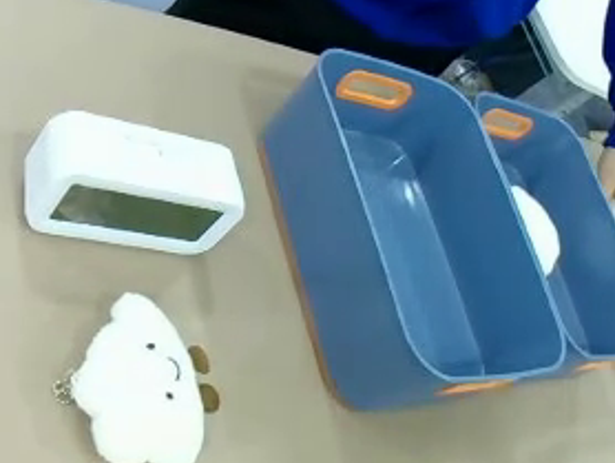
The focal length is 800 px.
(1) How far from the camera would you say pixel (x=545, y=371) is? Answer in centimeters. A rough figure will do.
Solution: The camera is 60 centimeters from pixel (x=545, y=371).
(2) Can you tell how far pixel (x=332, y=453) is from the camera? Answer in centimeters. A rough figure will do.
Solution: Maybe 56 centimeters.
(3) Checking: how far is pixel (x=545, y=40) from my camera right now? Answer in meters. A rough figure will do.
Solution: About 1.27 meters from the camera.
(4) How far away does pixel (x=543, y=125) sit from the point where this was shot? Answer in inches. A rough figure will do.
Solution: It's about 33 inches away.
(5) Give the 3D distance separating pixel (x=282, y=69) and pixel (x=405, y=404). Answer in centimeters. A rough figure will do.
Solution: Close to 33 centimeters.
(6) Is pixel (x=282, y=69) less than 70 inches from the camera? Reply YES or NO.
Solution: YES
